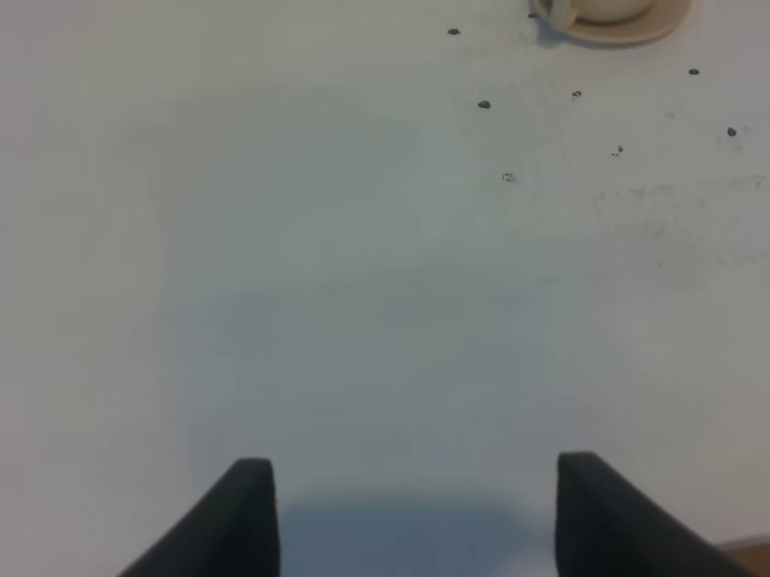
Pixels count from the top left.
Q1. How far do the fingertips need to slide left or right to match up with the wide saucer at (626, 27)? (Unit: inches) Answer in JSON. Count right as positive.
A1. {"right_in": 6.1}

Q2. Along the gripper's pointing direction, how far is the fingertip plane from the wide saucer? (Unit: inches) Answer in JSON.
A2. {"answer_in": 16.5}

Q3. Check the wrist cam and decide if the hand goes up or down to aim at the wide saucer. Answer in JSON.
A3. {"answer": "up"}

